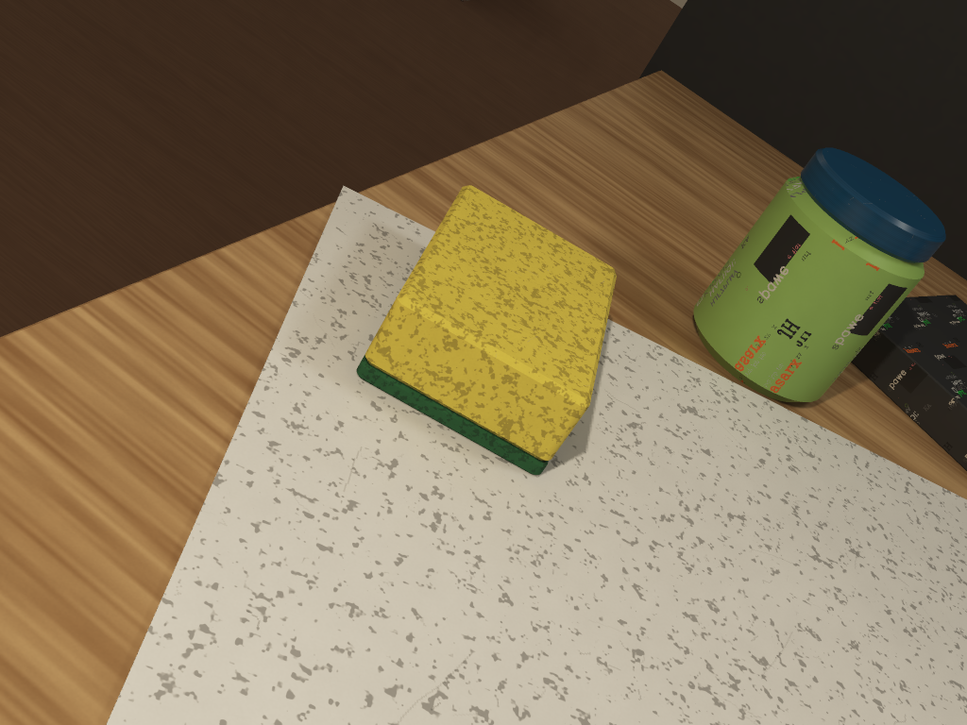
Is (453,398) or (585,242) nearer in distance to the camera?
(453,398)

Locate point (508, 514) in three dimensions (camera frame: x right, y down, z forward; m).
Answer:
(0.008, 0.048, 0.358)

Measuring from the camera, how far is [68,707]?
23.9cm

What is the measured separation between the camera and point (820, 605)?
0.405 m

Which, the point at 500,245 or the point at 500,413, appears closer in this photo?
the point at 500,413

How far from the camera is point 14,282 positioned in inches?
55.84

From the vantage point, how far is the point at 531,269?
0.418 meters

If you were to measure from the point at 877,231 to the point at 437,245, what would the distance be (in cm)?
19.6

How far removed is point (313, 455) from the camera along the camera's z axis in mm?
335

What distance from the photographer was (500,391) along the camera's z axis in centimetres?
36.7

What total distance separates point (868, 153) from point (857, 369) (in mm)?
303

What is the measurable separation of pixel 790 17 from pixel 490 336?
0.576m

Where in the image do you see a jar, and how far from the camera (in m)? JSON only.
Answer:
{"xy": [816, 277], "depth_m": 0.486}

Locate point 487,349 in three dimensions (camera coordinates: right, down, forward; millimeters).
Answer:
(1, -4, 361)

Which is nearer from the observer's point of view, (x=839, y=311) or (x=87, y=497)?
(x=87, y=497)

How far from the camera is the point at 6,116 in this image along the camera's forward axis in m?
1.692

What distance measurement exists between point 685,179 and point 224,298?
403 mm

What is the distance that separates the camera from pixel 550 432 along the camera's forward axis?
0.371m
